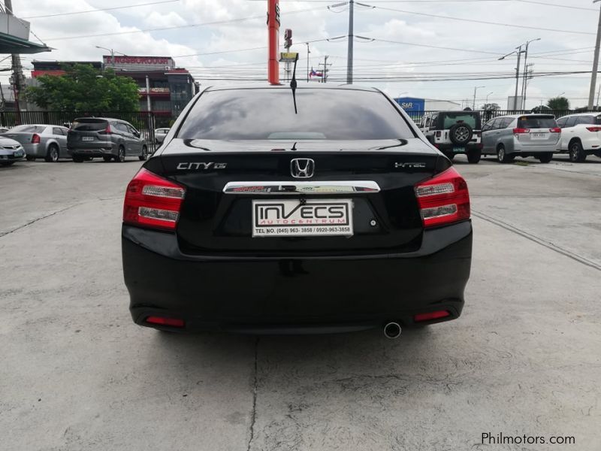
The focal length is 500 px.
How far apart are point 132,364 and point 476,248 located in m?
3.61

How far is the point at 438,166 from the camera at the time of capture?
7.61 ft

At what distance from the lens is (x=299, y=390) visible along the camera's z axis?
95.0 inches

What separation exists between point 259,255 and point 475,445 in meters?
1.16

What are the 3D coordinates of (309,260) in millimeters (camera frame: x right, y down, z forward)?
(37, 149, 2145)

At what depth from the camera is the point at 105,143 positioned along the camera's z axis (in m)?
17.4

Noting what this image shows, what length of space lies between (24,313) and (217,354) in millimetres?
1492

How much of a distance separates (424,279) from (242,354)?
1137 mm

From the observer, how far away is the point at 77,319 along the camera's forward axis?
3246mm

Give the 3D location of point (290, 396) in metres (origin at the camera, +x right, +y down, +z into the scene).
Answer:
(-0.05, 0.81, 2.36)

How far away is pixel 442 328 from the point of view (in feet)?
10.4

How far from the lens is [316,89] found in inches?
128

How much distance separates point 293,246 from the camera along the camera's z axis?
7.09ft

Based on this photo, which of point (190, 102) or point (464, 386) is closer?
point (464, 386)

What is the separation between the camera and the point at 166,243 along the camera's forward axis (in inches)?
86.8

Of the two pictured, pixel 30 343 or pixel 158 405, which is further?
pixel 30 343

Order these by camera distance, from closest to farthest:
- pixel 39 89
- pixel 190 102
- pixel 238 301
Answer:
1. pixel 238 301
2. pixel 190 102
3. pixel 39 89

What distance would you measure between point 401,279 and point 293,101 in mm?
1384

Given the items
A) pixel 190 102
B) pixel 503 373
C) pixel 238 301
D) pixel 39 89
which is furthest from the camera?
pixel 39 89

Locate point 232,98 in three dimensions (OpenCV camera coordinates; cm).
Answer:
(-42, -79, 310)

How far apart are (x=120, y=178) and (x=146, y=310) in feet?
33.6

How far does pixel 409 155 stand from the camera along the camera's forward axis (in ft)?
7.55

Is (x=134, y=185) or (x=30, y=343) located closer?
(x=134, y=185)
